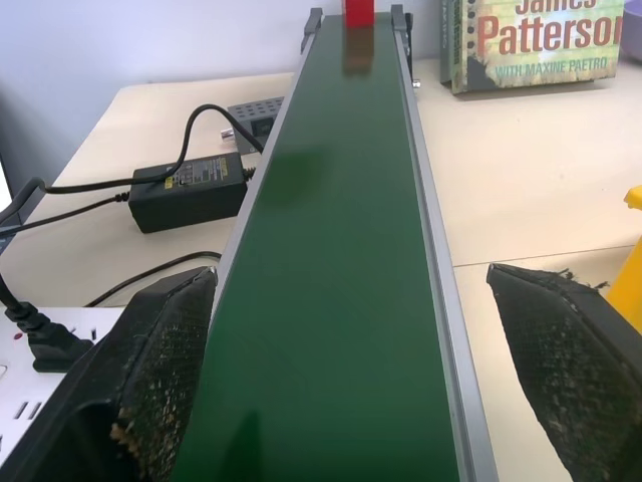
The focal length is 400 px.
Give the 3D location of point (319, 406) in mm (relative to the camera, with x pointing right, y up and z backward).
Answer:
(0, -51, -124)

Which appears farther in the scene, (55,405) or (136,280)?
(136,280)

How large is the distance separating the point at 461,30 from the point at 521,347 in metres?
0.43

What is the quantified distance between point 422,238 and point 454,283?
2.9cm

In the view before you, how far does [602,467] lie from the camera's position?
2.50 inches

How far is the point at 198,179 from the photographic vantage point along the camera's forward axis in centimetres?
33.0

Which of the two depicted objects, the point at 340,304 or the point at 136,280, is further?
the point at 136,280

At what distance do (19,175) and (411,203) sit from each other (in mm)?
742

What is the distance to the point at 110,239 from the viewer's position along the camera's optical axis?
332 mm

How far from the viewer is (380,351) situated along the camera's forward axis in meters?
0.14

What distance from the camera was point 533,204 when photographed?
1.018 ft

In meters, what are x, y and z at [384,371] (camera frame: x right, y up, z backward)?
(0.021, -0.043, -0.131)

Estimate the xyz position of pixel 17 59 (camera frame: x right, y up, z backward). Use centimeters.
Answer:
(-43.8, 26.4, -56.4)

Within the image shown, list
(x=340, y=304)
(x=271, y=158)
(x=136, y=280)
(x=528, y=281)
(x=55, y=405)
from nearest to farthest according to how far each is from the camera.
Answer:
(x=55, y=405)
(x=528, y=281)
(x=340, y=304)
(x=271, y=158)
(x=136, y=280)

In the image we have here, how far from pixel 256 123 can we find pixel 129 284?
0.20 meters

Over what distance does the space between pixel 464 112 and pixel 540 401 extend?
0.41 m

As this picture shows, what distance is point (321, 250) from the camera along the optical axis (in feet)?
0.59

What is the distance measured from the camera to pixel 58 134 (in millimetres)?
632

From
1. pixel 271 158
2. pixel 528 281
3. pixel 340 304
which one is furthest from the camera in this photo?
pixel 271 158

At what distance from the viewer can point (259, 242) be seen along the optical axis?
0.19 metres

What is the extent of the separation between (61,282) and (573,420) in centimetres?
33.4

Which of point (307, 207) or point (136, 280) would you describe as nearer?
point (307, 207)

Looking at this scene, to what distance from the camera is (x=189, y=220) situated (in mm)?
334
